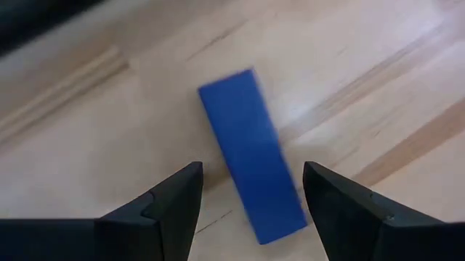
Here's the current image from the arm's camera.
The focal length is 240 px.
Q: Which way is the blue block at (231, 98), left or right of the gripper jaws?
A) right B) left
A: B
